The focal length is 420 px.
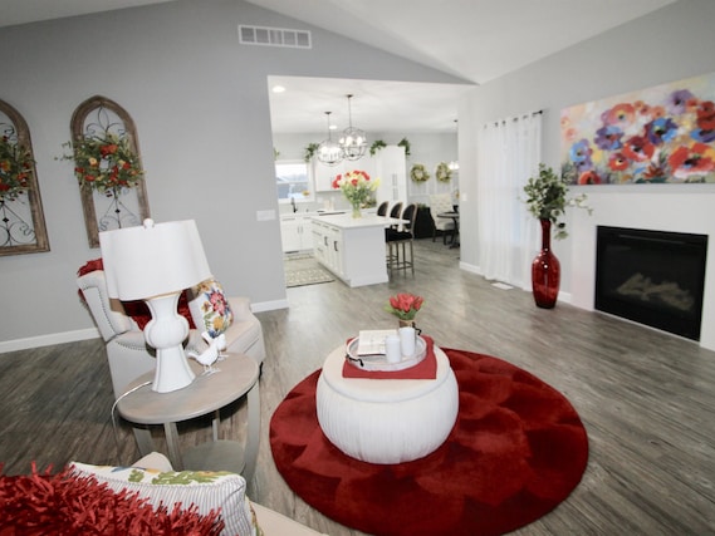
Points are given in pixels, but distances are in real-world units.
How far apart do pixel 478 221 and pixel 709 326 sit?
3.33 metres

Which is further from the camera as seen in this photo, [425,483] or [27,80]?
[27,80]

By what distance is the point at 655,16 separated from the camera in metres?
3.46

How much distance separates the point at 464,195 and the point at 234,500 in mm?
6198

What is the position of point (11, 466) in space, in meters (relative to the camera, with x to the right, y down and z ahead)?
(-1.96, 1.13, 2.37)

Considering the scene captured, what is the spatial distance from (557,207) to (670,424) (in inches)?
98.9

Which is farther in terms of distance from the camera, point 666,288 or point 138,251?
point 666,288

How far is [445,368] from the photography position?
2.24 metres

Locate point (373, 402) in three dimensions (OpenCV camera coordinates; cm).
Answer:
(8, 65, 202)

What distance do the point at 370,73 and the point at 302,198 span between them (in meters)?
5.23

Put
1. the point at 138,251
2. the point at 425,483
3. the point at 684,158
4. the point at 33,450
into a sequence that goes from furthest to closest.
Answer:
the point at 684,158 → the point at 33,450 → the point at 425,483 → the point at 138,251

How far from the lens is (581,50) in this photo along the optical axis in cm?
420

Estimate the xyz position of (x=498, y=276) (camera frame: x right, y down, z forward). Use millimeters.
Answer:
(1976, 123, 5834)

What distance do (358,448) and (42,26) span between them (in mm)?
4921

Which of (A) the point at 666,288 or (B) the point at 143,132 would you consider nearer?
(A) the point at 666,288

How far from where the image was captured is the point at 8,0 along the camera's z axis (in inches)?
140

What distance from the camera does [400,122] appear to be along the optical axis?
8980mm

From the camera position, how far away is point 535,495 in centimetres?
189

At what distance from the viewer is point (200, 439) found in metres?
2.53

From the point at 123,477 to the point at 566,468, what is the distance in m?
1.99

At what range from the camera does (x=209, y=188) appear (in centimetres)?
475

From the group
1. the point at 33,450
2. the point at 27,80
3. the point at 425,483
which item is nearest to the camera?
the point at 425,483

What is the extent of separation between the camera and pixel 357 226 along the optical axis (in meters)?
5.73
